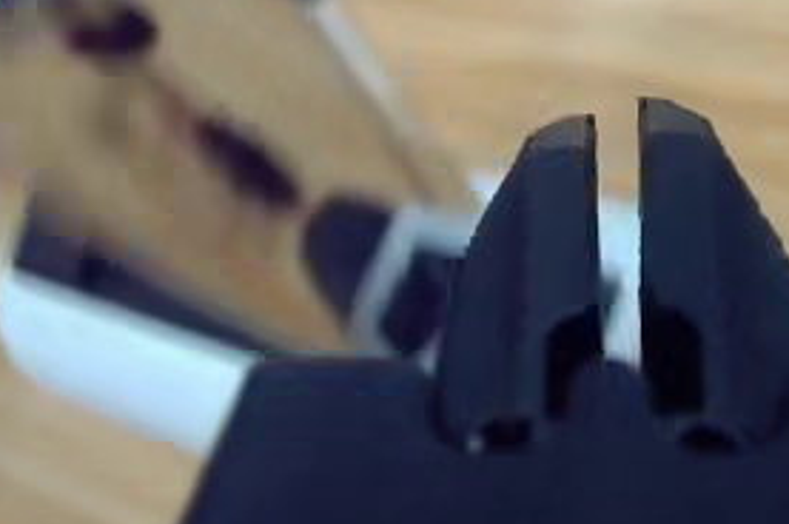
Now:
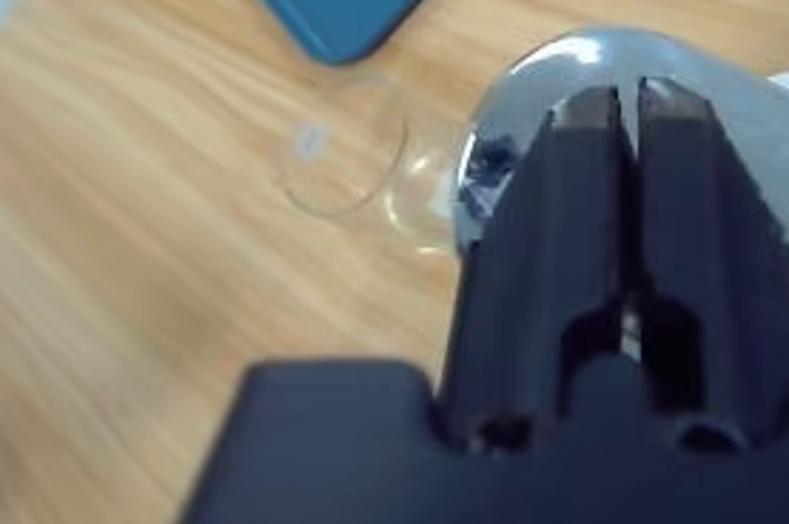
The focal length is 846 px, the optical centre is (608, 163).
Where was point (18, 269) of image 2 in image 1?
out of view
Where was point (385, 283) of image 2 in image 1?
out of view
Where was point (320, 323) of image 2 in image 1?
out of view
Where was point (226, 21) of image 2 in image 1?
out of view
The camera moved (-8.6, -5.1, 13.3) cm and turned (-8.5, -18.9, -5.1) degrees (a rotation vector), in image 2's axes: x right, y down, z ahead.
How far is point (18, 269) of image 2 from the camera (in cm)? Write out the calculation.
In image 1: out of view, so can't triangulate
Depth ≈ 57.8 cm
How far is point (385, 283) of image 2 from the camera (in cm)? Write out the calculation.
In image 1: out of view, so can't triangulate
Depth ≈ 44.8 cm
